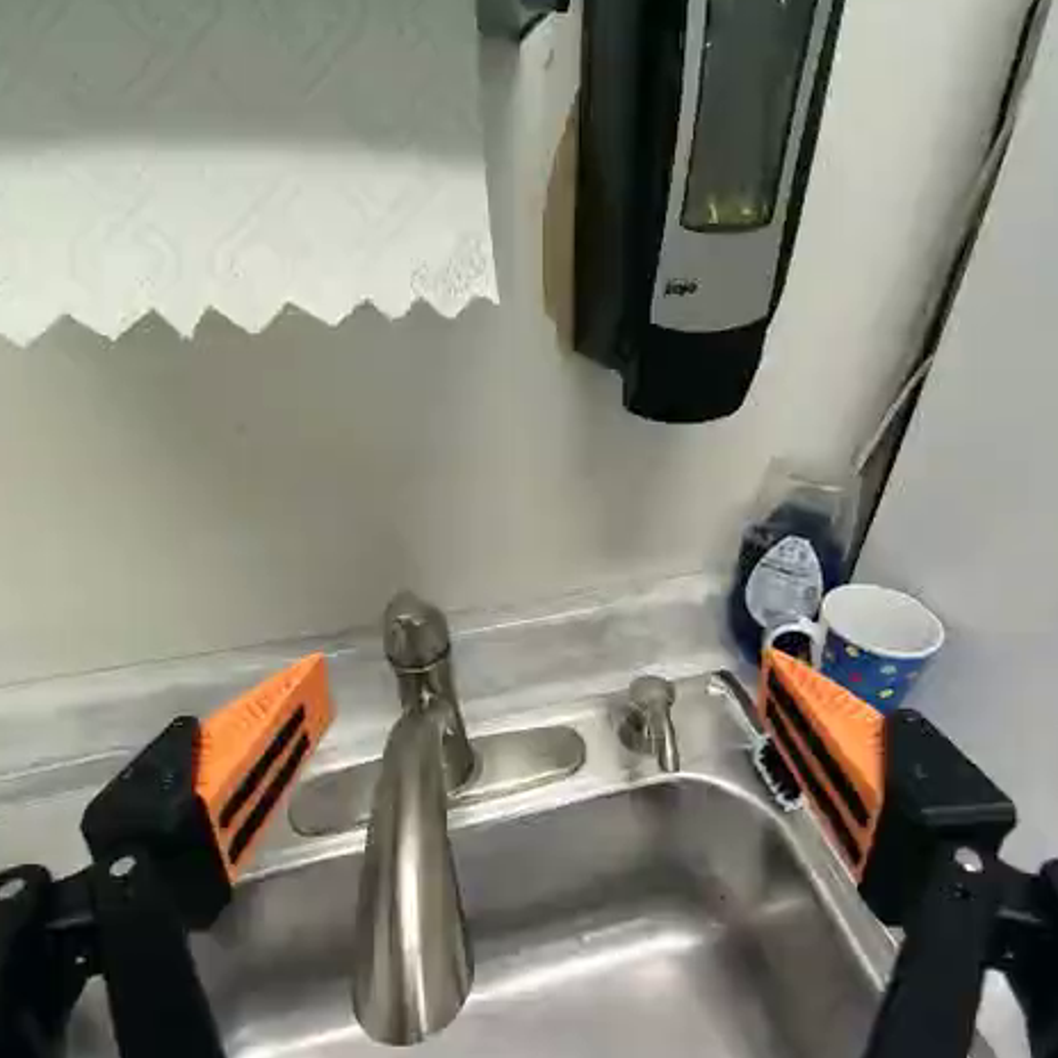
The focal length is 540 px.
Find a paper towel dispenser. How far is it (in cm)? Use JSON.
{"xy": [705, 62], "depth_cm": 25.3}
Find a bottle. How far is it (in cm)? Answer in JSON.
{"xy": [796, 539], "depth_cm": 46.8}
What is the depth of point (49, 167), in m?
0.150
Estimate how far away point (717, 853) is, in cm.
49.4
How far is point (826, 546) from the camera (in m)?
0.474
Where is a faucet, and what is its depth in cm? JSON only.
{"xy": [416, 961], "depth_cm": 21.5}
